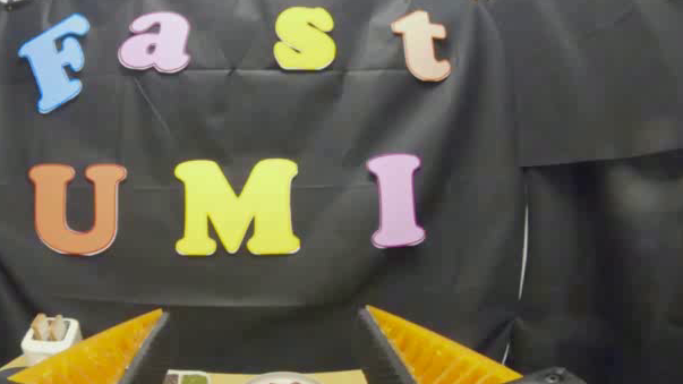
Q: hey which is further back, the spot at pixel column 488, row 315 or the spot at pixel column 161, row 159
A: Farther: the spot at pixel column 488, row 315
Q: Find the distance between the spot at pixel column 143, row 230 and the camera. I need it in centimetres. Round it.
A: Looks like 93 centimetres.
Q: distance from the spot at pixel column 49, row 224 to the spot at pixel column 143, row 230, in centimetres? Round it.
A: Close to 30 centimetres.
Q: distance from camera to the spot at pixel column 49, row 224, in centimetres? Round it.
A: 80 centimetres, roughly.
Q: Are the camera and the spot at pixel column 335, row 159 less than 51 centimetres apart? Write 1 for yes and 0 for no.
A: 0
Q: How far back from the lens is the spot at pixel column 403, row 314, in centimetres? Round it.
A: Depth: 110 centimetres.
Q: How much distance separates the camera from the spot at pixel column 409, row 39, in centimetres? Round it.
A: I'd say 121 centimetres.
